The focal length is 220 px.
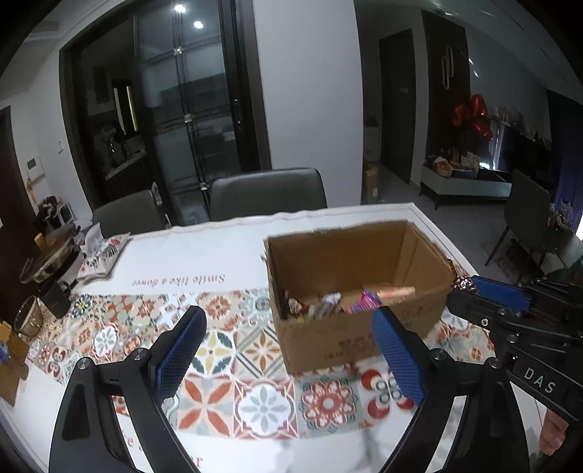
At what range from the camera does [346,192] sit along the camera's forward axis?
1482 millimetres

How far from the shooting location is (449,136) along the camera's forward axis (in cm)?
183.5

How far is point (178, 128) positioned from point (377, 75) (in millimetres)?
3038

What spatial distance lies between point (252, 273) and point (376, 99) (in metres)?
3.59

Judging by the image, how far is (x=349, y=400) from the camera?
0.839 feet

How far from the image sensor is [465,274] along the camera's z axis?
40.1cm

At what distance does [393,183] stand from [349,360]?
2.79m

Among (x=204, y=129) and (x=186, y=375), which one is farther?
(x=204, y=129)

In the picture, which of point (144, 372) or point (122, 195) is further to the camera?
point (122, 195)

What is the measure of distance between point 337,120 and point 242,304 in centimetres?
122.5

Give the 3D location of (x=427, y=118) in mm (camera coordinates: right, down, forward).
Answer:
(1504, -1406, 1792)

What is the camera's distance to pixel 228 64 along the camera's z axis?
38.33 inches

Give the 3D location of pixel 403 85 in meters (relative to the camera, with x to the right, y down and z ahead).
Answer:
(1.474, -2.090, 2.034)

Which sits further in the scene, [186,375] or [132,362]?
[186,375]

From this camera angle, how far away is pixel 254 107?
1.10 meters

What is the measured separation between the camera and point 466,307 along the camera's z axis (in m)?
0.11

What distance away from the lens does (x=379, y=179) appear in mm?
2719

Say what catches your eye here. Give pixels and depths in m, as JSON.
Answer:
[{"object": "cardboard box", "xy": [359, 291], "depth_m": 0.404}]
